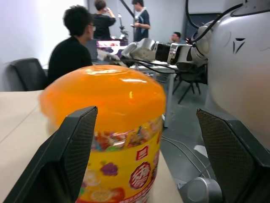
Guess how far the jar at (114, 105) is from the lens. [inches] Roughly 5.4 in from the viewpoint.
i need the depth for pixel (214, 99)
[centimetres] It's about 29.1 cm away.
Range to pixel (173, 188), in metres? 0.312 m or so.
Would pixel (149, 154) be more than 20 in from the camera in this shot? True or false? False
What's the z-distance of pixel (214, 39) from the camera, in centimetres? About 28.6 cm from the camera.
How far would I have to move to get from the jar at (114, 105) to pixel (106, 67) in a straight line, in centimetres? Around 6.9 cm, point to point.
